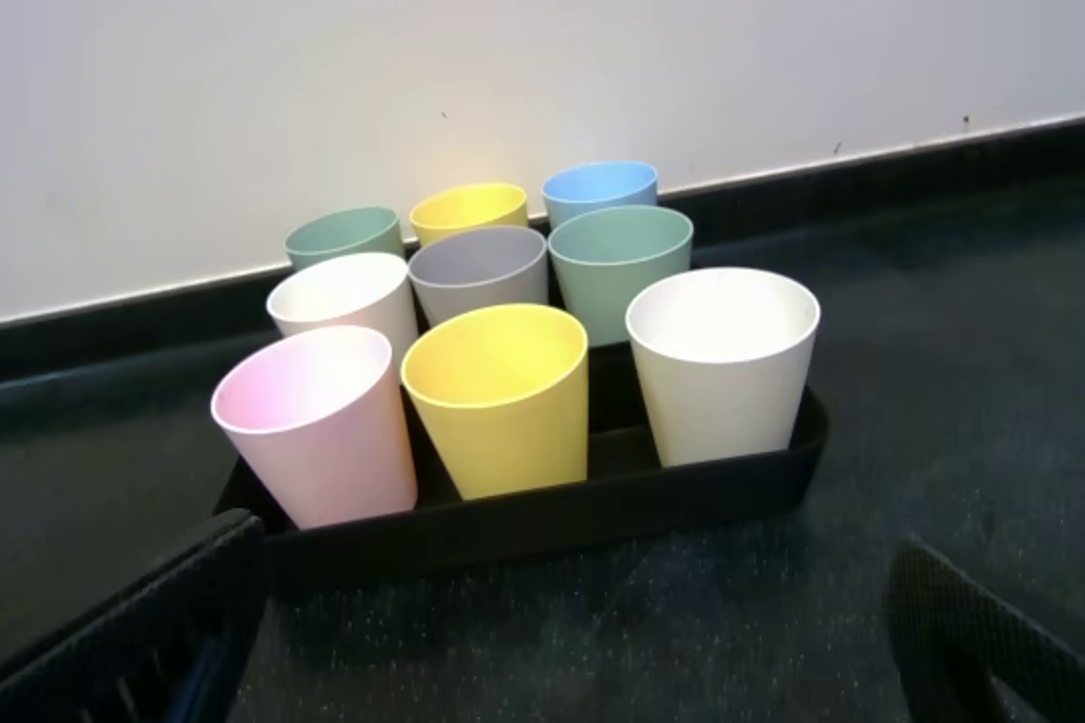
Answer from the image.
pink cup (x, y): (320, 426)
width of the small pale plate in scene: small pale plate not visible
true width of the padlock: no padlock in this image
